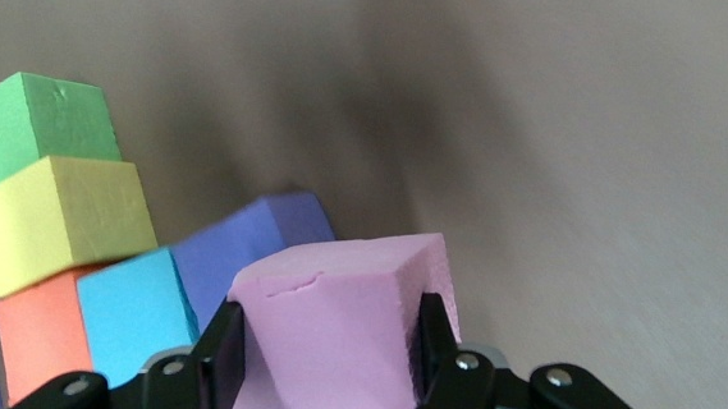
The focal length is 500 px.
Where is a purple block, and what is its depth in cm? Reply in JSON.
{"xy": [276, 223], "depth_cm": 21.8}
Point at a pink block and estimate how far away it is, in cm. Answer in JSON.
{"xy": [330, 306], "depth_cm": 13.3}
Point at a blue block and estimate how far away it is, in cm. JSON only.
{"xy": [137, 315], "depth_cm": 23.4}
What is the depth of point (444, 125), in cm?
26.8
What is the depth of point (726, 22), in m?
0.233
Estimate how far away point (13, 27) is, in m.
0.378
